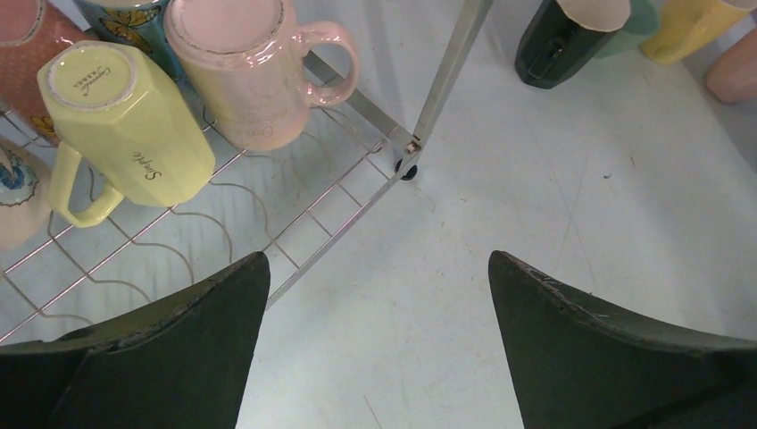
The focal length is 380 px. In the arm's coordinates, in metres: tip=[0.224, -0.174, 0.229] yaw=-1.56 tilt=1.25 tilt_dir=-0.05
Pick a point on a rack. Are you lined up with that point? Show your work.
Rack: pixel (287, 197)
Where the gripper would land if lowered vertically: (339, 319)
Error right in the image ≈ -0.056 m
Error up in the image ≈ 0.118 m
Image right, in the arm's axes = (cos(yaw), sin(yaw)) = (cos(-1.56), sin(-1.56)) = (0.011, -1.000)
Image up, in the arm's axes = (-sin(yaw), cos(yaw)) = (1.000, 0.011)
Move = error right · image right + error up · image up = -0.056 · (0.011, -1.000) + 0.118 · (1.000, 0.011) = (0.117, 0.057) m
New position = tip + move = (0.224, -0.174) + (0.117, 0.057) = (0.341, -0.117) m
Distance to move = √(0.117² + 0.057²) = 0.130 m
Lined up (within 0.02 m)? 0.130 ≥ 0.02, so no
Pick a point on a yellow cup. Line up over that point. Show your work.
Yellow cup: pixel (127, 127)
Where the gripper would land if lowered vertically: (339, 319)
Error right in the image ≈ -0.141 m
Error up in the image ≈ 0.096 m
Image right, in the arm's axes = (cos(yaw), sin(yaw)) = (cos(-1.56), sin(-1.56)) = (0.011, -1.000)
Image up, in the arm's axes = (-sin(yaw), cos(yaw)) = (1.000, 0.011)
Move = error right · image right + error up · image up = -0.141 · (0.011, -1.000) + 0.096 · (1.000, 0.011) = (0.094, 0.142) m
New position = tip + move = (0.224, -0.174) + (0.094, 0.142) = (0.318, -0.032) m
Distance to move = √(0.094² + 0.142²) = 0.170 m
Already lined up (within 0.02 m)? 0.170 ≥ 0.02, so no
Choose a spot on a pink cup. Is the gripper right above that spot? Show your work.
Pink cup: pixel (37, 30)
Where the gripper would land if lowered vertically: (339, 319)
Error right in the image ≈ -0.203 m
Error up in the image ≈ 0.156 m
Image right, in the arm's axes = (cos(yaw), sin(yaw)) = (cos(-1.56), sin(-1.56)) = (0.011, -1.000)
Image up, in the arm's axes = (-sin(yaw), cos(yaw)) = (1.000, 0.011)
Move = error right · image right + error up · image up = -0.203 · (0.011, -1.000) + 0.156 · (1.000, 0.011) = (0.154, 0.205) m
New position = tip + move = (0.224, -0.174) + (0.154, 0.205) = (0.378, 0.031) m
Distance to move = √(0.154² + 0.205²) = 0.256 m
Lined up (within 0.02 m)? 0.256 ≥ 0.02, so no
